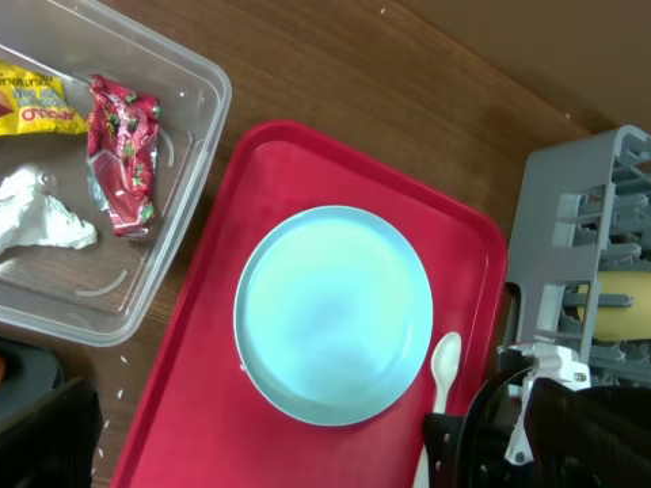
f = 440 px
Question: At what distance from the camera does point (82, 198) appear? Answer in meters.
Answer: Its depth is about 0.325 m.

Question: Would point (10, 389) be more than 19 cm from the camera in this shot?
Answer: yes

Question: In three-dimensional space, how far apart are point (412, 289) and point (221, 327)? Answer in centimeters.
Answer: roughly 18.0 cm

